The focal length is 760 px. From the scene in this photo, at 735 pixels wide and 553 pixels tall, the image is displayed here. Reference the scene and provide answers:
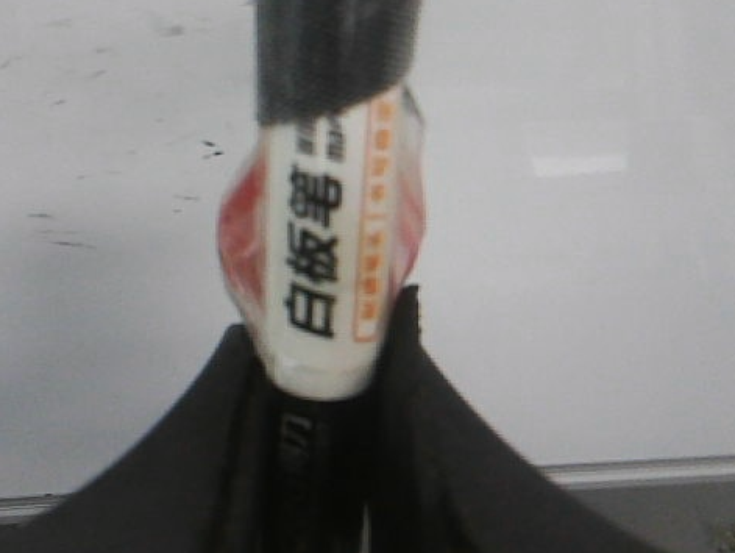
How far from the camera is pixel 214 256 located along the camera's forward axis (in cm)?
25.7

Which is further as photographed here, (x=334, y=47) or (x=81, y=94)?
(x=81, y=94)

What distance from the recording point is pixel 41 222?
24.0 centimetres

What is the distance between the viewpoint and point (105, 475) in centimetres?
7.7

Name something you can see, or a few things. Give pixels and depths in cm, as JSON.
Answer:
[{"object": "marker", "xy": [331, 178], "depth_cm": 8.0}]

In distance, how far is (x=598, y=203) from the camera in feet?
0.842

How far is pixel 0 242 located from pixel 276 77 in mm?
200

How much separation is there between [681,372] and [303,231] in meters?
0.266

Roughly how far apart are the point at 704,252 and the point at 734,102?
0.058 meters

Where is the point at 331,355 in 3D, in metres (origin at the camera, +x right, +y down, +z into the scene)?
(-0.004, 0.009, 0.091)

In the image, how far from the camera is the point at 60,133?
0.218m

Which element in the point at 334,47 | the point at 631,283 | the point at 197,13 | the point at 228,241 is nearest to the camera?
the point at 334,47

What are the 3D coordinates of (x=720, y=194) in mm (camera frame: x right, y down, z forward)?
(115, -27, 258)

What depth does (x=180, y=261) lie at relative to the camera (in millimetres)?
258

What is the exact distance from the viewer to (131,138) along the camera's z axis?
0.221 metres

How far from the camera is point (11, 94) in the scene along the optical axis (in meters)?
0.208

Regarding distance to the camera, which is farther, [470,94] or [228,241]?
[470,94]
